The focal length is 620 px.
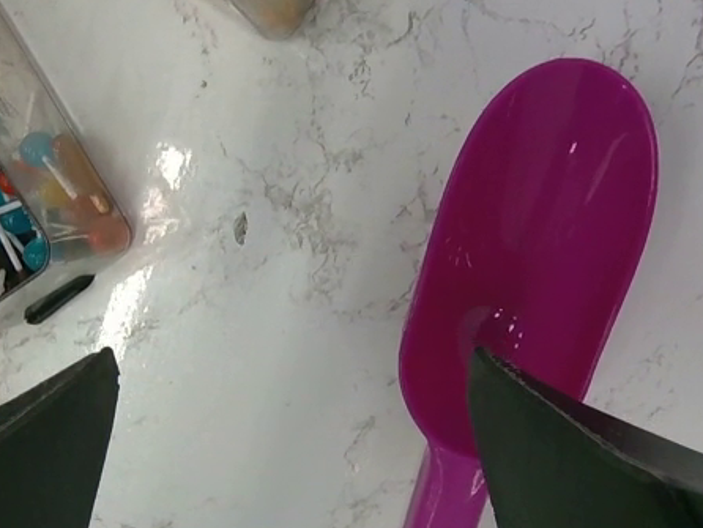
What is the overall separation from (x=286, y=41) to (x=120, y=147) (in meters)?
0.08

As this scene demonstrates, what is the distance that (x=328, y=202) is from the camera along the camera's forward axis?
0.24m

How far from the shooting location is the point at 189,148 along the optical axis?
24.0 centimetres

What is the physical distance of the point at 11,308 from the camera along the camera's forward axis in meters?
0.22

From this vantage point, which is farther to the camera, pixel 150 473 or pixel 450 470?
pixel 150 473

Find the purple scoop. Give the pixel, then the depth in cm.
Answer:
[552, 218], 18.6 cm

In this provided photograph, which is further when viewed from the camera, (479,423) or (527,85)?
(527,85)

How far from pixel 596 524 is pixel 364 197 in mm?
162

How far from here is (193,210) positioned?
242 mm

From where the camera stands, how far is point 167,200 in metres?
0.24

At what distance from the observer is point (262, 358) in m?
0.25

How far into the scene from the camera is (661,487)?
0.07 metres

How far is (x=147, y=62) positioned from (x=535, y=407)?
7.84 inches

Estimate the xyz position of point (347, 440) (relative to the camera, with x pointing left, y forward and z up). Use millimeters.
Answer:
(2, 246, -71)

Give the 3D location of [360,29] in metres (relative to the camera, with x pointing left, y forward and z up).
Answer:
(-0.003, 0.227, 0.085)

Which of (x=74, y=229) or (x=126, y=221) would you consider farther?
(x=126, y=221)

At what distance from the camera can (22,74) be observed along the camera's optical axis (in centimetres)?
23.6

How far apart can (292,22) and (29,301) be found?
148 millimetres
